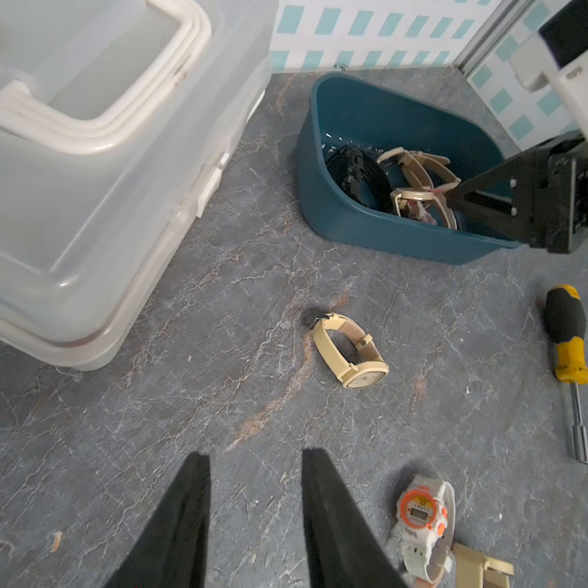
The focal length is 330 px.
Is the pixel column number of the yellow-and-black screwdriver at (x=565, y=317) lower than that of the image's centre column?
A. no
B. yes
A
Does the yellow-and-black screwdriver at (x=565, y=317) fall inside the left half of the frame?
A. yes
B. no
B
